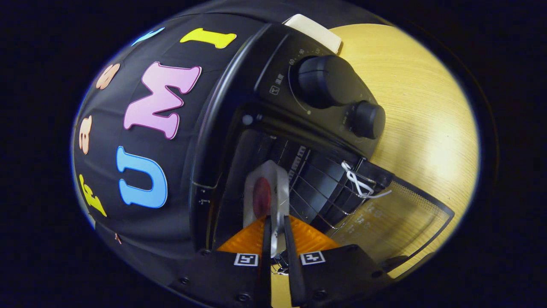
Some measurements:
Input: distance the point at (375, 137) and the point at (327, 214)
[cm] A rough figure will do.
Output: 13
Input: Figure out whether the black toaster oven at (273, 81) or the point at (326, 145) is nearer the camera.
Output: black toaster oven at (273, 81)
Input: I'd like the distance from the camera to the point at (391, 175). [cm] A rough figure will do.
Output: 11
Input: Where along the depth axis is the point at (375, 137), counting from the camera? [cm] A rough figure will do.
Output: 10
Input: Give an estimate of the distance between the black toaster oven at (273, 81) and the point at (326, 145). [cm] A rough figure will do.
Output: 7
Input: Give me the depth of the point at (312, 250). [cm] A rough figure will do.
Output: 7
